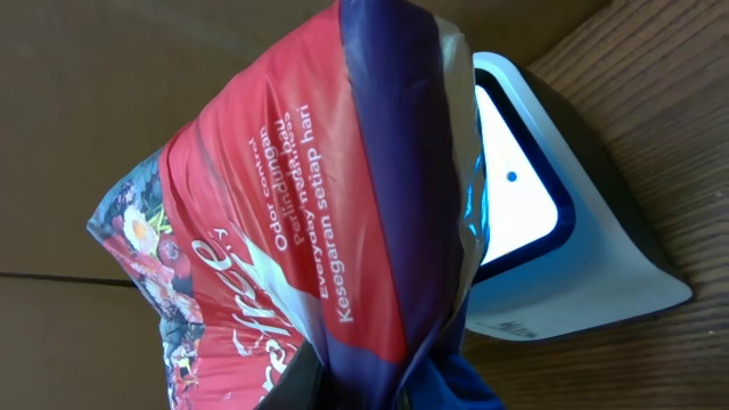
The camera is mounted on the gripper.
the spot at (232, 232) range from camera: 0.088 m
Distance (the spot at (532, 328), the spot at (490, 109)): 0.107 m
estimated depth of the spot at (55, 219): 0.402 m
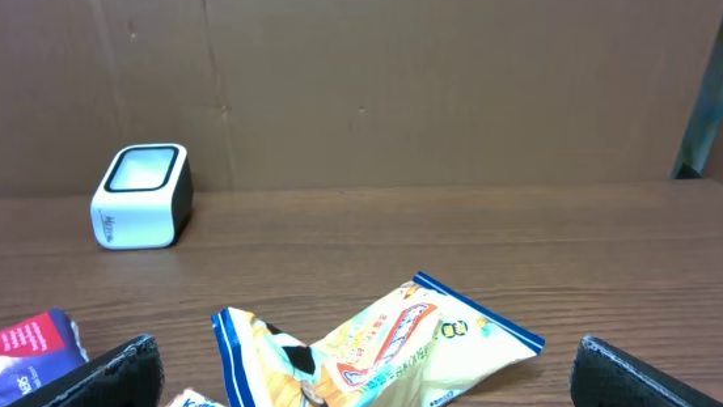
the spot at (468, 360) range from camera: 0.297 m
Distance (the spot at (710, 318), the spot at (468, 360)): 0.244 m
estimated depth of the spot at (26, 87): 0.580 m
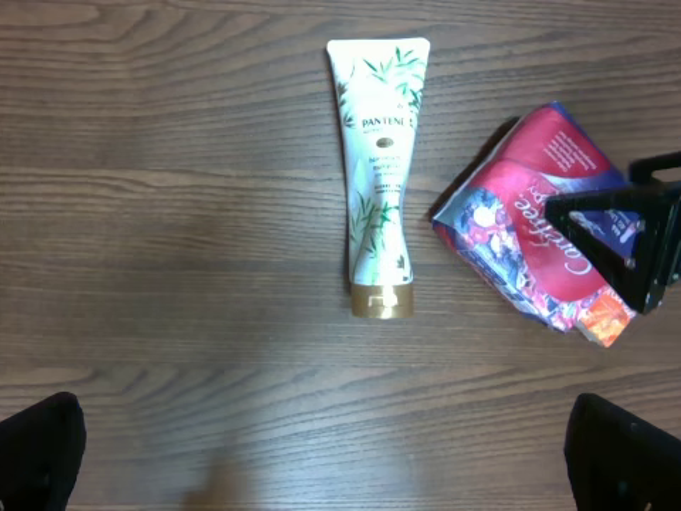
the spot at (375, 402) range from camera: 0.400 m
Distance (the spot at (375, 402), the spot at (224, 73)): 0.298 m
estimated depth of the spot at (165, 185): 0.359 m
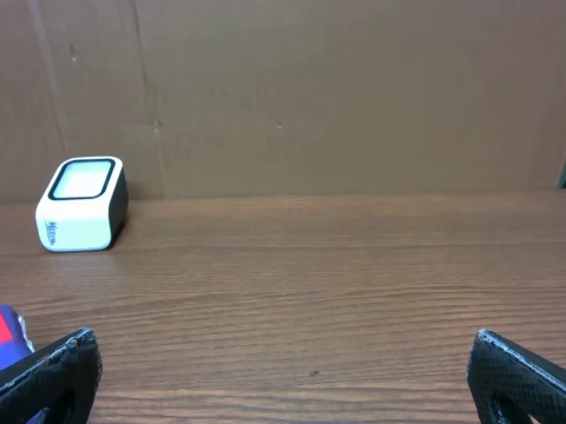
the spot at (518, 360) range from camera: 0.076 m
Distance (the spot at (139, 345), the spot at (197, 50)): 0.412 m
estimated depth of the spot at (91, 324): 0.369 m
